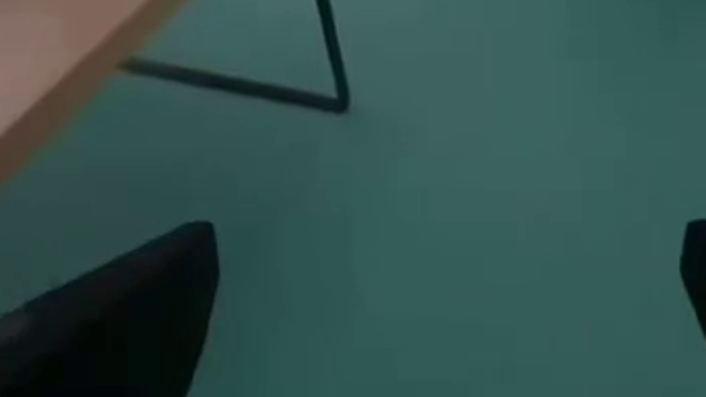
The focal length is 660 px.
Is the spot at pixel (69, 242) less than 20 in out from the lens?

yep

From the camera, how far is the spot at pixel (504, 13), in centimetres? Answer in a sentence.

The distance between the lens and the spot at pixel (504, 13) is 41.3 cm.

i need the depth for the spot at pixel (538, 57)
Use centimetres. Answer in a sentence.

The spot at pixel (538, 57) sits 38.2 cm from the camera.

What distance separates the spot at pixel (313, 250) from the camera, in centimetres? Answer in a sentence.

The distance between the lens and the spot at pixel (313, 250) is 32.0 cm.

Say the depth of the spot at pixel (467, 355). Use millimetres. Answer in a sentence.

The spot at pixel (467, 355) lies at roughly 274 mm from the camera.

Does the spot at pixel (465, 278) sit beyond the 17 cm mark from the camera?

yep

